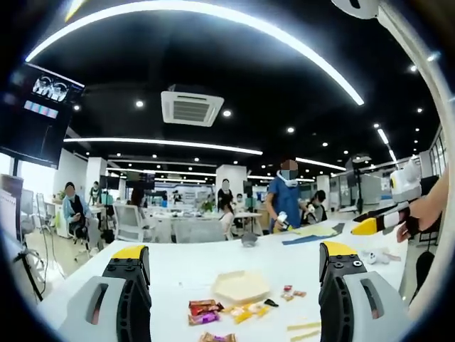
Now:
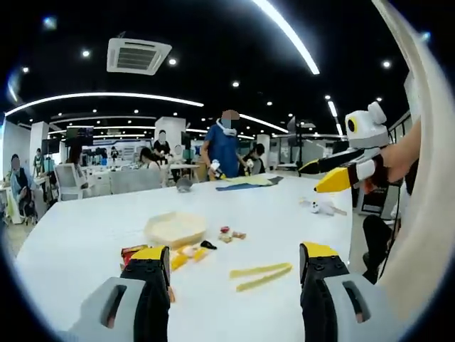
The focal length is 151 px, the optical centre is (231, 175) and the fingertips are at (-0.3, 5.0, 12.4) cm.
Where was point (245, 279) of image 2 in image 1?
[300, 333]
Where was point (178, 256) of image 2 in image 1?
[243, 313]
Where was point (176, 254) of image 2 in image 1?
[242, 311]
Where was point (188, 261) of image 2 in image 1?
[252, 317]
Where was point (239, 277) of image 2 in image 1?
[295, 331]
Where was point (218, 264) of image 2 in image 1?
[278, 320]
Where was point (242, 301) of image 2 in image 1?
out of view
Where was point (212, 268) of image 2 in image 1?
[273, 323]
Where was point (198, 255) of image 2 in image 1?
[262, 312]
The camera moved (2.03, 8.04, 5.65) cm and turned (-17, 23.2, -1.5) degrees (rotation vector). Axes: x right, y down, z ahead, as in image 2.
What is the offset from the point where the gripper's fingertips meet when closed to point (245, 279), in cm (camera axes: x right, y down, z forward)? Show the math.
In image 1: (300, 333)
Lens distortion: too large to triangulate
Depth: about 26.2 cm
Right of the camera: about 3.0 cm
Down from the camera: about 21.8 cm
From the fingertips = (right, down, depth) - fingertips = (3.0, 21.8, 26.2) - (-0.3, 5.0, 12.4) = (3.3, 16.8, 13.8) cm
If I closed now, would that point be between the fingertips? no
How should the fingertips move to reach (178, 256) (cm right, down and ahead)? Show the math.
In image 1: (243, 313)
Lens distortion: too large to triangulate
Depth: about 30.8 cm
Right of the camera: about -12.8 cm
Down from the camera: about 19.3 cm
From the fingertips = (right, down, depth) - fingertips = (-12.8, 19.3, 30.8) - (-0.3, 5.0, 12.4) = (-12.5, 14.3, 18.4) cm
If I closed now, would that point be between the fingertips? no
